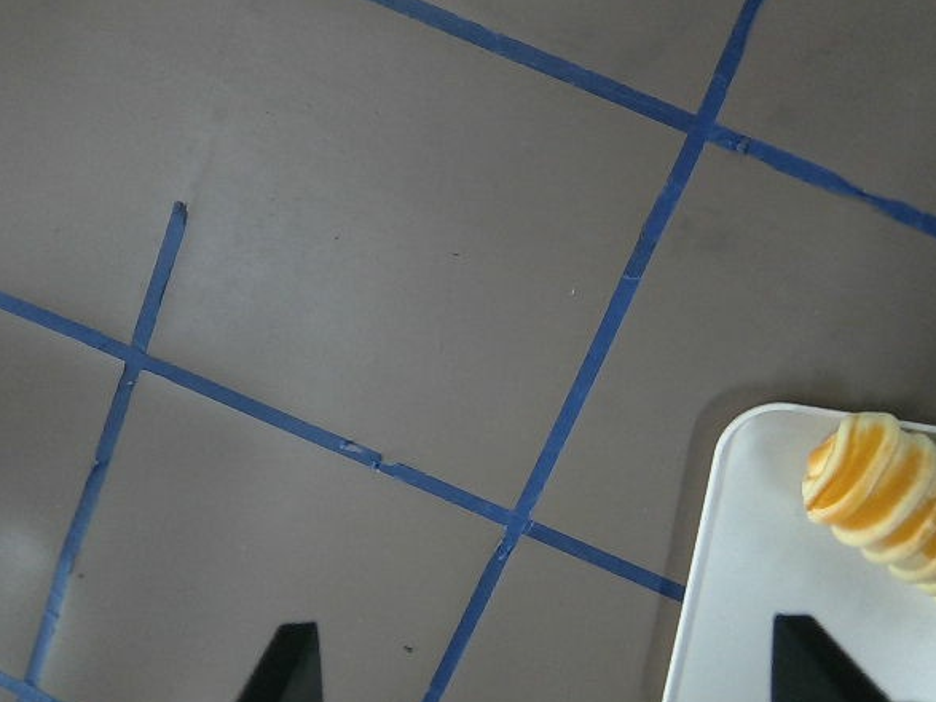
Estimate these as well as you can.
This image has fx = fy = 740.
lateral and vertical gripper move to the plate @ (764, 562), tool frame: 5.7 inches right and 3.2 inches down
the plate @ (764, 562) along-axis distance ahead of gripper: 10.0 inches
